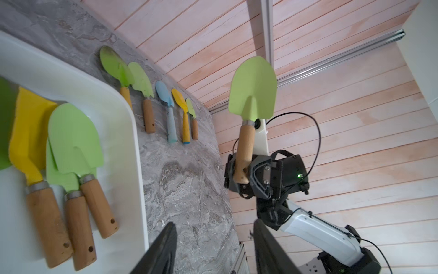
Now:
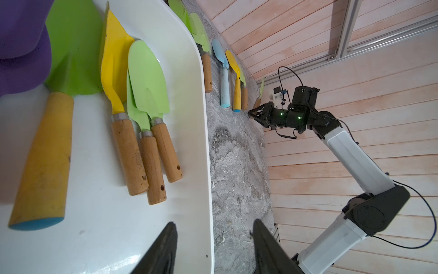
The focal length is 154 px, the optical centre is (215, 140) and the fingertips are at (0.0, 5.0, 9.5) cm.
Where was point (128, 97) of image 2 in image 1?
[47, 163]
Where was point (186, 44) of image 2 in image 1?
[115, 100]
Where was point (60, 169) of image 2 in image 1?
out of view
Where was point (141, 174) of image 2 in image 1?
[63, 242]
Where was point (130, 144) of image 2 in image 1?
[49, 213]
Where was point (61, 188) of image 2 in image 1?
out of view
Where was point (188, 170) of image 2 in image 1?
[124, 221]
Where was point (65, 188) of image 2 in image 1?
out of view
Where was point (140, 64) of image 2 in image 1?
[65, 125]
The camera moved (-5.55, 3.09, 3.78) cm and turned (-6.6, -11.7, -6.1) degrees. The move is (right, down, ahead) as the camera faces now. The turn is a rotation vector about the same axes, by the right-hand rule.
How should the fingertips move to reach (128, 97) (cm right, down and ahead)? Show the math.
Same point in image 1: (47, 163)
Lens distortion: small, but non-square pixels can throw off triangulation
Estimated depth ~ 18.0 cm
Right of the camera ~ -10.2 cm
Down from the camera ~ -4.7 cm
Offset = (right, down, depth) - fingertips = (-10.2, -4.7, 18.0) - (0.0, 5.0, 9.5) = (-10.2, -9.7, 8.5) cm
Between the fingers? no
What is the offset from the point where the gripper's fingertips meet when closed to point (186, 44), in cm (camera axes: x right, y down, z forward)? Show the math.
Same point in image 1: (115, 100)
Lens distortion: small
With the camera's turn undone = (115, 100) rotated by (6.6, 11.7, 6.1) degrees = (157, 77)
Disparity in y = 77 - 44 = 33 px
Pixels from centre = 77 - 140 = -63 px
Depth = (focal length * move down - pixels from centre * move ahead) / disparity = (154 * 3.09 - (-63) * 3.78) / 33 = (475.86 - (-238.14)) / 33 = 714 / 33 = 21.6 cm
Right of the camera ~ -4.0 cm
Down from the camera ~ -12.6 cm
Offset = (right, down, depth) - fingertips = (-4.0, -12.6, 21.6) - (0.0, 5.0, 9.5) = (-4.0, -17.6, 12.1) cm
Between the fingers? no
